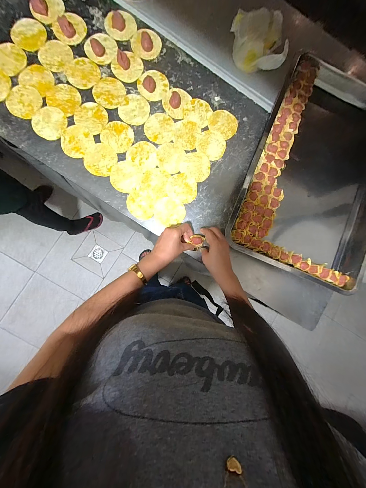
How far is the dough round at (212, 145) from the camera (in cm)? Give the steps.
Edge pixels: (211, 130), (211, 161)
Real size ≈ 8.7 cm
Size in the image = 161 - 130 = 31 px
Focal length ≈ 190 px
Distance = focal length × real size / size in the image = 190 × 8.7 / 31 = 53.3 cm
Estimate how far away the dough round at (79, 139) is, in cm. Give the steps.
Edge pixels: (60, 141), (94, 141)
Real size ≈ 8.9 cm
Size in the image = 94 - 60 = 34 px
Distance = focal length × real size / size in the image = 190 × 8.9 / 34 = 49.7 cm
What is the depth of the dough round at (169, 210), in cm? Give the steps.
Edge pixels: (153, 212), (185, 212)
Real size ≈ 8.6 cm
Size in the image = 185 - 153 = 32 px
Distance = focal length × real size / size in the image = 190 × 8.6 / 32 = 51.1 cm
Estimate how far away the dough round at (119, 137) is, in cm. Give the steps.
Edge pixels: (105, 127), (131, 146)
Real size ≈ 8.6 cm
Size in the image = √((131 - 105)² + (146 - 127)²) = 32 px
Distance = focal length × real size / size in the image = 190 × 8.6 / 32 = 51.1 cm
